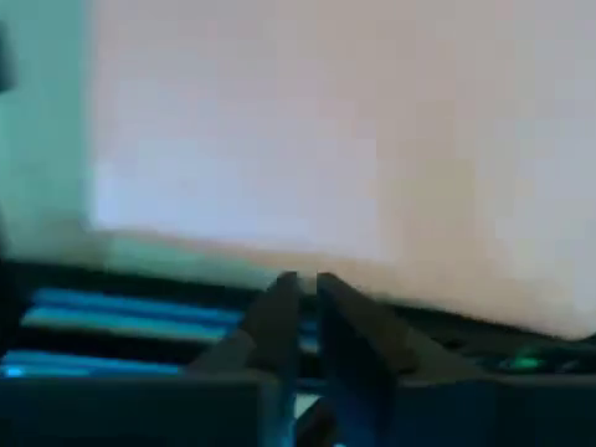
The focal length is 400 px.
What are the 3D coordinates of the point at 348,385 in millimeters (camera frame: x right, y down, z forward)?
(9, 30, 76)

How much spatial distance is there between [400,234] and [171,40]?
0.124m

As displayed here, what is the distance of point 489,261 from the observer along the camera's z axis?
0.203 meters

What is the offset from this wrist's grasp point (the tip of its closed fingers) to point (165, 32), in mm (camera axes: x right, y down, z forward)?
(-48, -82, 21)

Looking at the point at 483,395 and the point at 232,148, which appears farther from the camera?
the point at 232,148

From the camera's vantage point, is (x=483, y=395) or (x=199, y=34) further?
(x=199, y=34)

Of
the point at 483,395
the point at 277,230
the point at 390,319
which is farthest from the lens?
the point at 277,230

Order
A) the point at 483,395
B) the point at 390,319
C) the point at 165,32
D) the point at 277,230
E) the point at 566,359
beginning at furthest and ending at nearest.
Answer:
the point at 566,359 > the point at 277,230 > the point at 165,32 > the point at 390,319 > the point at 483,395

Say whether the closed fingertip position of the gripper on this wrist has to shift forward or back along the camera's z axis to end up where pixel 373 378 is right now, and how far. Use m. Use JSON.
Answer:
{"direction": "back", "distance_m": 0.046}

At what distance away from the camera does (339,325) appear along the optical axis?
0.080 m

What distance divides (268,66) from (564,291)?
0.642ft

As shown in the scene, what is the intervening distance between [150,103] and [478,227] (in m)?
0.151

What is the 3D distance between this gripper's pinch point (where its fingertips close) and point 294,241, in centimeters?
7.5

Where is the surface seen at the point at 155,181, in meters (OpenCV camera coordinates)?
(-0.058, -0.017, 0.160)

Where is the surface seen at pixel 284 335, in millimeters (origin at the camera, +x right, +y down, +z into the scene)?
(-2, 19, 67)

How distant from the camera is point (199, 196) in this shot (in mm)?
166

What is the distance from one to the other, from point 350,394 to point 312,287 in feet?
0.091

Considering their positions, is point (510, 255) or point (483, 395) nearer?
point (483, 395)

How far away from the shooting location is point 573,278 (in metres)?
0.216

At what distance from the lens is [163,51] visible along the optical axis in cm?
13.3

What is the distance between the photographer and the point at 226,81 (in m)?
0.141

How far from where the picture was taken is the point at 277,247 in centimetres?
18.5

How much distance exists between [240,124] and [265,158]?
0.017 metres

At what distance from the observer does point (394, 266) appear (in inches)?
7.79

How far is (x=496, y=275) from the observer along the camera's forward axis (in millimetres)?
209

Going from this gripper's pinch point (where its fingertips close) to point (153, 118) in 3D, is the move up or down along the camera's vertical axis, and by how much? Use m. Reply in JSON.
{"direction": "up", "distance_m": 0.058}
